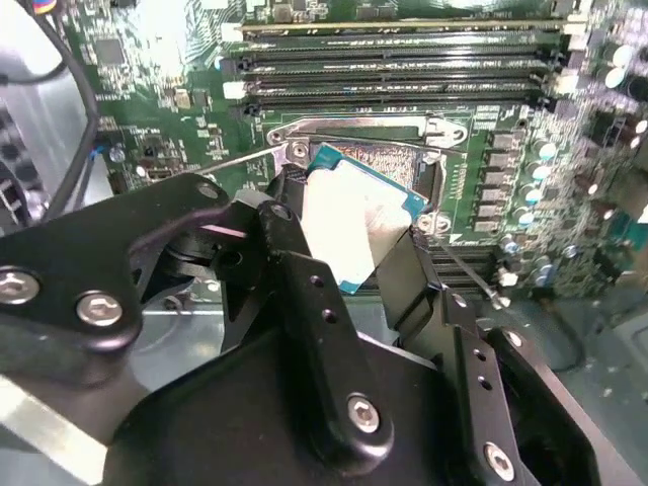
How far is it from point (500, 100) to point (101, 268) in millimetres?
191

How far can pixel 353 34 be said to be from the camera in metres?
0.178

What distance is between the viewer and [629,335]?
0.212 meters

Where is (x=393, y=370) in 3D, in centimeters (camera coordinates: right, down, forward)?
(1.5, 2.7, 8.4)

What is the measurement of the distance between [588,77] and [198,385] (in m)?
0.218

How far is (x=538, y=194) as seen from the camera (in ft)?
0.714

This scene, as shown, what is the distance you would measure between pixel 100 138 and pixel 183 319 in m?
0.126

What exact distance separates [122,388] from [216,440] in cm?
1.8

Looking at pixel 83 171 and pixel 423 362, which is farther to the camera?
pixel 83 171

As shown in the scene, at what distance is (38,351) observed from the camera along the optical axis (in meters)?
0.054

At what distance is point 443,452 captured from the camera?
2.80 inches

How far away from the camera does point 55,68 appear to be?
0.641 feet

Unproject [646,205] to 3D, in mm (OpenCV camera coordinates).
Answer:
(160, -18, 196)

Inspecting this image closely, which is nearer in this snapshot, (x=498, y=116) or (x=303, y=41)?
(x=303, y=41)

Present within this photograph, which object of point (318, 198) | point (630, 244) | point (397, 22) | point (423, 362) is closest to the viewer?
point (423, 362)

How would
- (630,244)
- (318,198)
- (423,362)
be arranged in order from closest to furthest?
(423,362) → (318,198) → (630,244)

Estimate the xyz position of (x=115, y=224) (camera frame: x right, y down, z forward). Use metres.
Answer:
(-0.040, -0.003, 0.077)

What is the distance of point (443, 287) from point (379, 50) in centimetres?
11.7

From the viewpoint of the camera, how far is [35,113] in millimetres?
218

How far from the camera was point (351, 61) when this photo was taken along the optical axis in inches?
7.27

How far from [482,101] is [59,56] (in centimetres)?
21.1

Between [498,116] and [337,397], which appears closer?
[337,397]

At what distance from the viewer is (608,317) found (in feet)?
0.769
